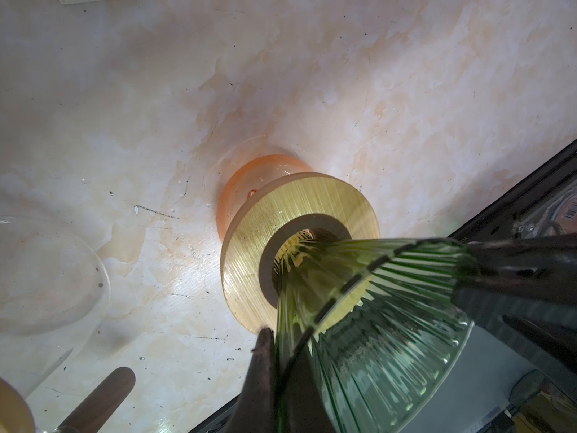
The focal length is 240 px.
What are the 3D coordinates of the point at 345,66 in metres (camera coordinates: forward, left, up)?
(0.212, -0.050, 0.124)

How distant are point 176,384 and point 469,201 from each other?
0.406 metres

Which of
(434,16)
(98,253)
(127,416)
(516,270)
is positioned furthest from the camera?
(127,416)

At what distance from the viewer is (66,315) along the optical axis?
20.0 centimetres

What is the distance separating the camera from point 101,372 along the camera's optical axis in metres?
0.228

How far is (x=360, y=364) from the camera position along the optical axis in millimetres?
129

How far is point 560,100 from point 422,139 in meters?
0.219

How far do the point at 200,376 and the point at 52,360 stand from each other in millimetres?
135

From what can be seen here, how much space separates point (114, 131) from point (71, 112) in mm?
27

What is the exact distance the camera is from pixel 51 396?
0.219 metres

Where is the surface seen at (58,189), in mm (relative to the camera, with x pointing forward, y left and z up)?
(169, 170, 19)

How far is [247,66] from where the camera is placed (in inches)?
7.31

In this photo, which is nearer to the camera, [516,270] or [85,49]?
[516,270]

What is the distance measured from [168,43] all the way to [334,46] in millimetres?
133

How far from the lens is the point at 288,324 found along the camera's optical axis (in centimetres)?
8.2

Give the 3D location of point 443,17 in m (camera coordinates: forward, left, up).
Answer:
(0.228, -0.147, 0.177)

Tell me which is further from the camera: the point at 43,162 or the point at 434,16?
the point at 434,16

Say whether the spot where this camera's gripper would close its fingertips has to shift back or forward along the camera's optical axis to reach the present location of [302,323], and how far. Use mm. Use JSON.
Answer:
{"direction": "back", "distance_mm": 23}

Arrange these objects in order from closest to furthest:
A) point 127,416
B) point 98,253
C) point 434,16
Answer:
point 98,253, point 434,16, point 127,416

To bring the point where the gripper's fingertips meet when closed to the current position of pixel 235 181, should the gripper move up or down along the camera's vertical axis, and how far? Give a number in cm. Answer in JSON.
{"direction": "up", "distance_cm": 7.6}

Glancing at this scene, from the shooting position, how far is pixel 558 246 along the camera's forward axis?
92 mm

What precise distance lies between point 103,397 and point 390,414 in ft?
0.631

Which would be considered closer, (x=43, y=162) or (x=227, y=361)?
(x=43, y=162)

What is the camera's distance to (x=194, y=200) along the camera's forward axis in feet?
0.672

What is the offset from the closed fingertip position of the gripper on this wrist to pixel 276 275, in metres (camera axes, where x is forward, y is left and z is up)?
(0.045, 0.001, 0.016)

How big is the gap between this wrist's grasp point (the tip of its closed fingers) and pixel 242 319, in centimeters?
5.0

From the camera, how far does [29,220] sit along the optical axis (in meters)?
0.169
